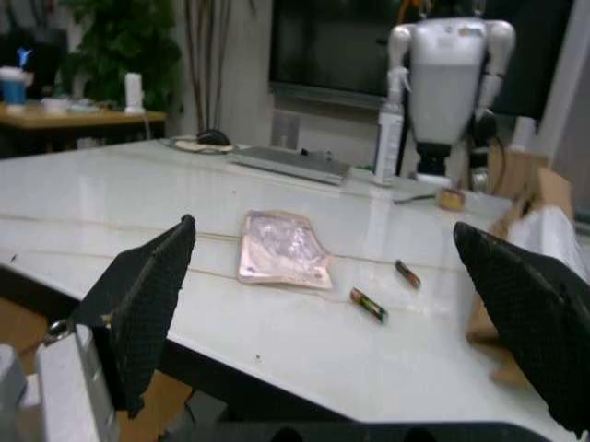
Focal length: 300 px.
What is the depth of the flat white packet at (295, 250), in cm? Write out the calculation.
Physical size ~ 11.2 cm
Endpoints: (241, 245), (327, 253)
Size in pixels = sqrt((327 - 241)**2 + (253 - 245)**2) = 86 px
Depth = focal length * physical size / size in pixels = 300 * 11.2 / 86 = 39.1 cm
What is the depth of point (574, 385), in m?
0.074
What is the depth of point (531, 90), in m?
1.905
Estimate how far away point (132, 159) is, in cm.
71.0
